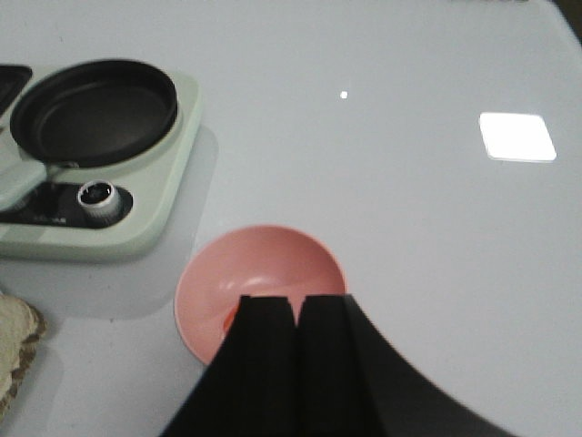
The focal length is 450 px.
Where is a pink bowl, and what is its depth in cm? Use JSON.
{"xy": [265, 259], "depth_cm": 40.0}
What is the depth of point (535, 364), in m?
0.371
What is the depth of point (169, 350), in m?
0.383
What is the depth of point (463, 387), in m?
0.360
